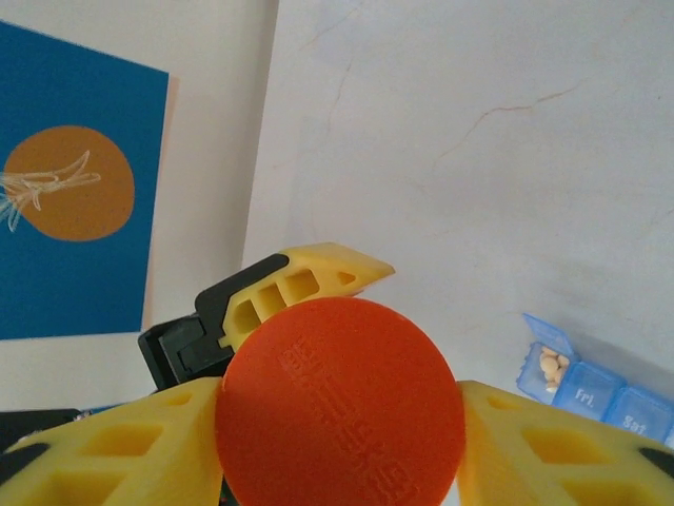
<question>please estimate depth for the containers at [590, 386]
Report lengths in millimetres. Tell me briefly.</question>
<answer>Looks like 257 millimetres.</answer>
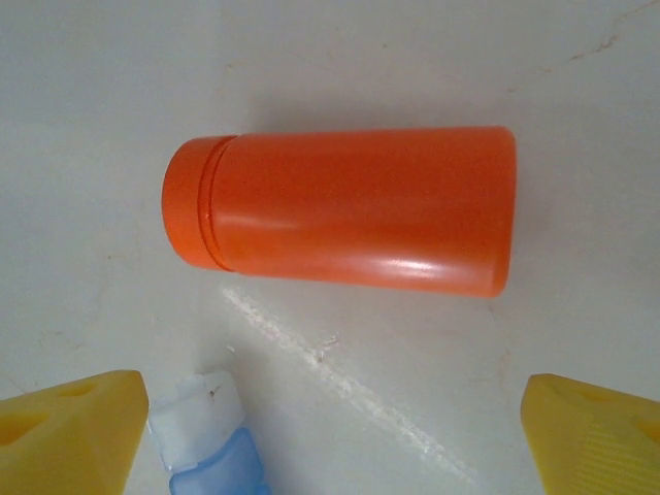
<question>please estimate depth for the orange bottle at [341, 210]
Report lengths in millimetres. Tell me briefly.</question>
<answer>Looks like 113 millimetres.</answer>
